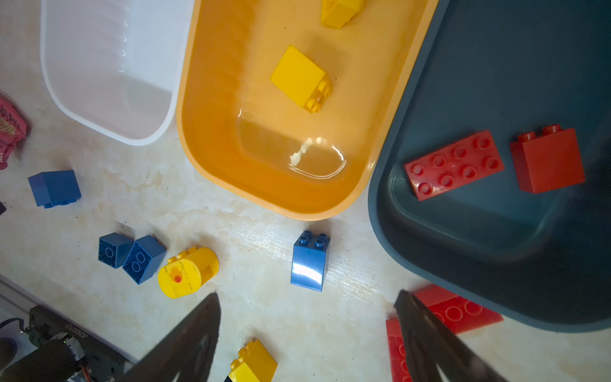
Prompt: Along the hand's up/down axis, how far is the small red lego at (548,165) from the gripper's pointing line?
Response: 1.1 inches up

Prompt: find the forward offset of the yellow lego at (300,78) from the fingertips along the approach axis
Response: about 5.3 inches

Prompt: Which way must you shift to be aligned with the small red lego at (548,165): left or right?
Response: right

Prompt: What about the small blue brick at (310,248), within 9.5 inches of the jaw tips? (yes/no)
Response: yes

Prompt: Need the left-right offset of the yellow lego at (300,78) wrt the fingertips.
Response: 0.2 inches left

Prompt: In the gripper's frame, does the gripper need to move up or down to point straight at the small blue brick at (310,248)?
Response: down

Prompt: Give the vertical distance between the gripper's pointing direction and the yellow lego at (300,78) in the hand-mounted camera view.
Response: 3.2 inches up

